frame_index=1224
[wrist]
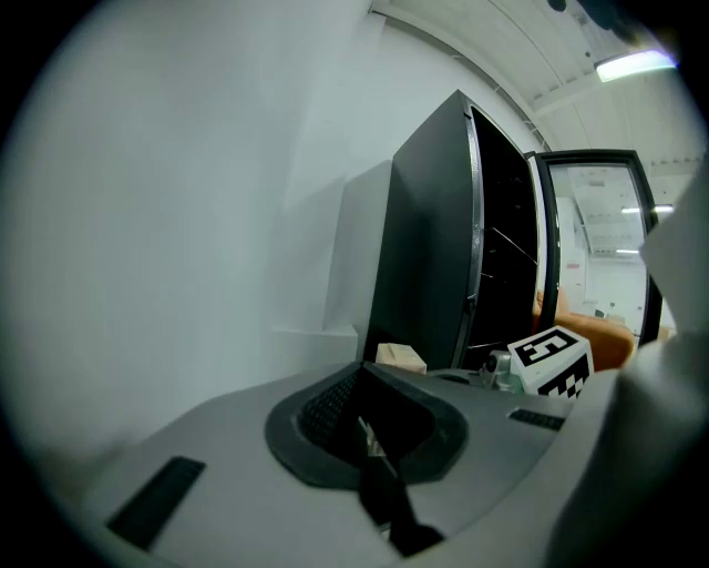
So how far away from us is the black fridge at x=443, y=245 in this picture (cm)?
30.2

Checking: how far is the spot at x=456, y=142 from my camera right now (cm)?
26.0

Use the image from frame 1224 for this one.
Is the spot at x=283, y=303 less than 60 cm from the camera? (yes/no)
Yes

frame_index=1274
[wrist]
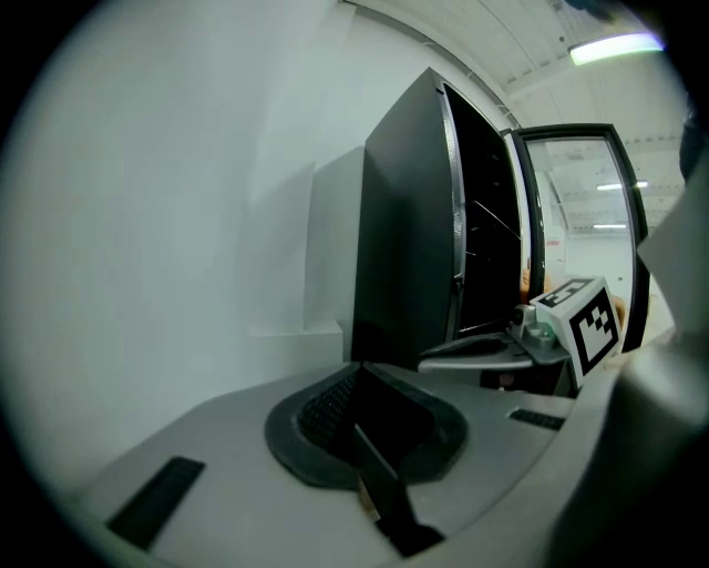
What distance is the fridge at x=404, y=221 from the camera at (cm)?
33.0

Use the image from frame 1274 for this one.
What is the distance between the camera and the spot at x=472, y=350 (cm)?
16.4

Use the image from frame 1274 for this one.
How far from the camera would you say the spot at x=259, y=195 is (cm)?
35.8

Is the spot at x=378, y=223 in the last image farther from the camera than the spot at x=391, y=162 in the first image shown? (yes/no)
No

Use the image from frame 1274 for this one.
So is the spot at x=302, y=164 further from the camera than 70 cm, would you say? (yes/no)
No

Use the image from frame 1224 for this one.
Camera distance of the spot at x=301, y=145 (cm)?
40.3

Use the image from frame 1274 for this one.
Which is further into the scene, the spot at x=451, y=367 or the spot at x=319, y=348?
spot at x=319, y=348

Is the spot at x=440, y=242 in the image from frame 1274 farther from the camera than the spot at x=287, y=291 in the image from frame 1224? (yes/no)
No

